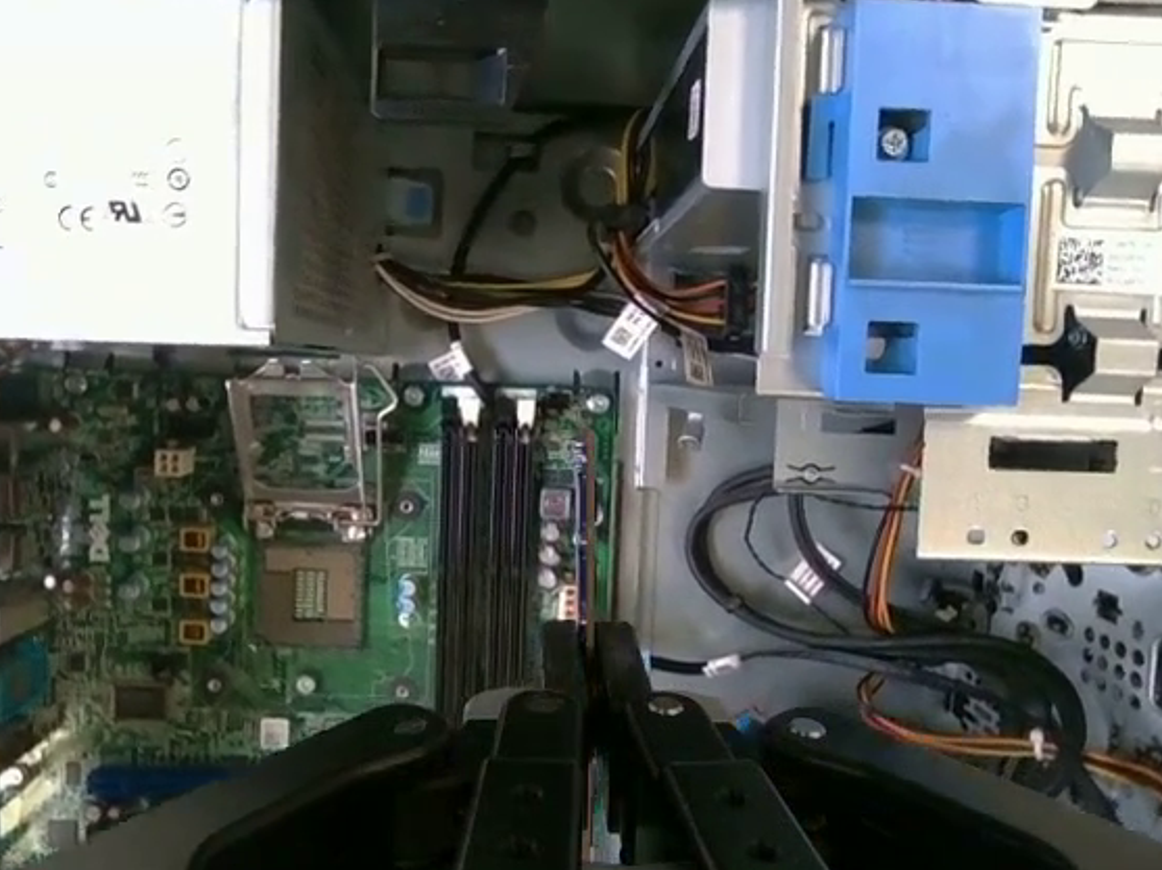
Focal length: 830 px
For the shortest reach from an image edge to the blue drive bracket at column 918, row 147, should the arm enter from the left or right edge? right
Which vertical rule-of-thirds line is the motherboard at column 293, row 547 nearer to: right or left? left
